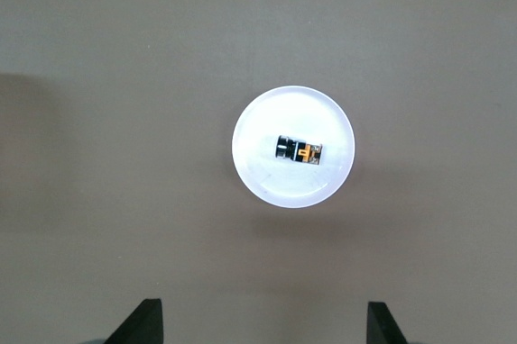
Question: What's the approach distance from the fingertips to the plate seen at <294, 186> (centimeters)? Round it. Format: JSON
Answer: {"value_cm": 38}

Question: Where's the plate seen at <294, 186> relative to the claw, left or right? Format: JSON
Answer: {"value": "right"}

